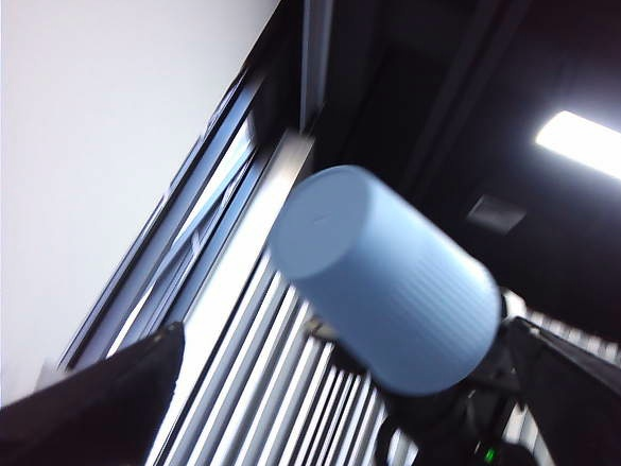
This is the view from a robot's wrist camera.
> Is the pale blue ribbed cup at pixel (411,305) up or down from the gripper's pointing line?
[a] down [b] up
a
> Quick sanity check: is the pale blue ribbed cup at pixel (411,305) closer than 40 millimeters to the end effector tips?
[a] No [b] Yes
a
